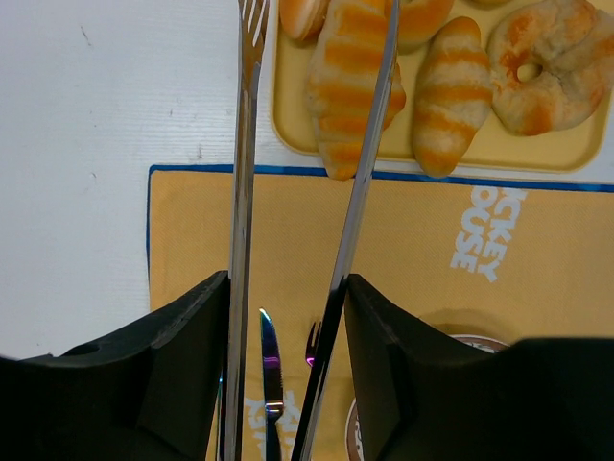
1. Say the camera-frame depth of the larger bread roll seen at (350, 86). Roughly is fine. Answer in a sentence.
The distance from the camera to the larger bread roll seen at (350, 86) is 27 cm.
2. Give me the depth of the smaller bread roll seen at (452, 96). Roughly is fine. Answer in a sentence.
Measured from the camera, the smaller bread roll seen at (452, 96) is 30 cm away.
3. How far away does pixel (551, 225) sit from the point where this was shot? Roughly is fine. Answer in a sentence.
The image puts pixel (551, 225) at a depth of 36 cm.
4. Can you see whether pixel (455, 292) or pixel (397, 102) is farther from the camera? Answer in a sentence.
Given pixel (455, 292) and pixel (397, 102), the farther one from the lens is pixel (455, 292).
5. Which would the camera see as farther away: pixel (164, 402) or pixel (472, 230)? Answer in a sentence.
From the camera's viewpoint, the farther of pixel (164, 402) and pixel (472, 230) is pixel (472, 230).
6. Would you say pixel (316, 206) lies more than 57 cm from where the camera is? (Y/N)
N
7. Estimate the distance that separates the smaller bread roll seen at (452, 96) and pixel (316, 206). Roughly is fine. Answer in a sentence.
Pixel (316, 206) lies at a distance from the smaller bread roll seen at (452, 96) of about 14 cm.
